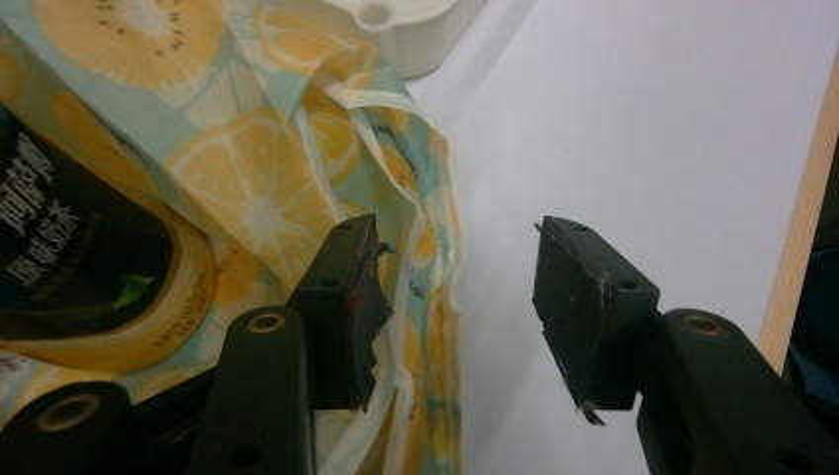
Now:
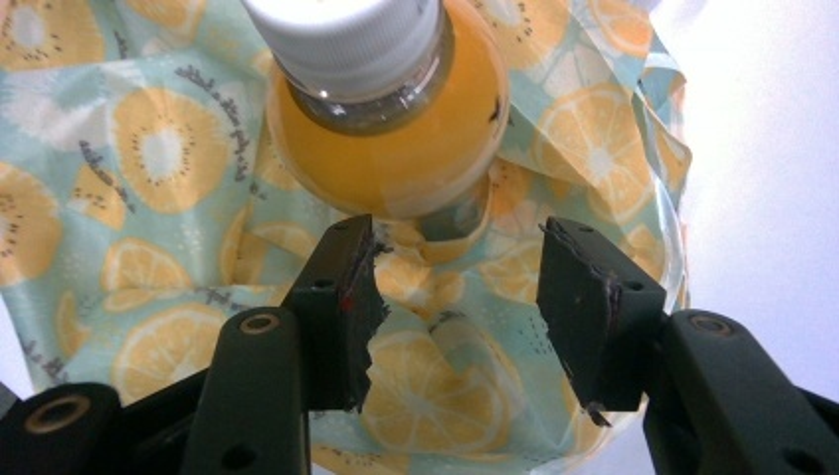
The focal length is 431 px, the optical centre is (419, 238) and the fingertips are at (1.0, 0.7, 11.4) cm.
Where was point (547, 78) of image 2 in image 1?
[193, 102]
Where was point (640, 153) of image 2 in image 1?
[317, 201]
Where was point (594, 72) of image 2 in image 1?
[249, 93]
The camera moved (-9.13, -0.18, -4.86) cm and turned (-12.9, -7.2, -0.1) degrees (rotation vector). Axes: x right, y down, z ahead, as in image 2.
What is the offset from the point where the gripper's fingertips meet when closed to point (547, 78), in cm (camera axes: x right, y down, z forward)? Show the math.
In image 1: (193, 102)
Lens distortion: small
Without the rotation = (193, 102) rotated by (12.9, 7.2, 0.1) degrees = (240, -3)
Disparity in x = 240 − 547 = -307 px
Pixels from centre = 240 − 419 = -179 px
Depth = (focal length × move right − pixels from centre × move ahead) ÷ disparity = (431 × (-9.13) − (-179) × (-4.86)) ÷ (-307) = (-3935.03 − 869.94) ÷ (-307) = -4804.97 ÷ (-307) = 15.7 cm
Right of the camera = (x − centre x) × depth ÷ focal length = (547 − 419) × 15.7 ÷ 431 = 4.7 cm
Down from the camera = (y − centre y) × depth ÷ focal length = (78 − 238) × 15.7 ÷ 431 = -5.8 cm
From the fingertips = (right, down, depth) − fingertips = (4.7, -5.8, 15.7) − (1.0, 0.7, 11.4) = (3.7, -6.5, 4.3) cm
Would closing now pinch that exact spot? no
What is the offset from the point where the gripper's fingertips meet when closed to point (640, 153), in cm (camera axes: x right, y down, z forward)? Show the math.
In image 1: (317, 201)
Lens distortion: small
Without the rotation = (317, 201) rotated by (12.9, 7.2, 0.1) degrees = (370, 101)
Disparity in x = 370 − 640 = -270 px
Pixels from centre = 370 − 419 = -49 px
Depth = (focal length × move right − pixels from centre × move ahead) ÷ disparity = (431 × (-9.13) − (-49) × (-4.86)) ÷ (-270) = (-3935.03 − 238.14) ÷ (-270) = -4173.17 ÷ (-270) = 15.5 cm
Right of the camera = (x − centre x) × depth ÷ focal length = (640 − 419) × 15.5 ÷ 431 = 7.9 cm
Down from the camera = (y − centre y) × depth ÷ focal length = (153 − 238) × 15.5 ÷ 431 = -3.1 cm
From the fingertips = (right, down, depth) − fingertips = (7.9, -3.1, 15.5) − (1.0, 0.7, 11.4) = (6.9, -3.8, 4.1) cm
Would closing now pinch that exact spot? no
